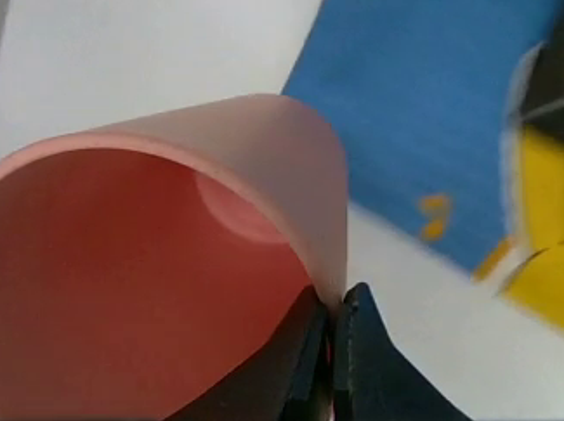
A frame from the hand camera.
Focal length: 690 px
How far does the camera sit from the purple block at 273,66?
I can't spot any purple block.
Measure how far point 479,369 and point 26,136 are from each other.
roughly 34.9 cm
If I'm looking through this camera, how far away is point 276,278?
It's 22.6 cm away.
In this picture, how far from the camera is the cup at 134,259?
Roughly 20.5 cm from the viewpoint.
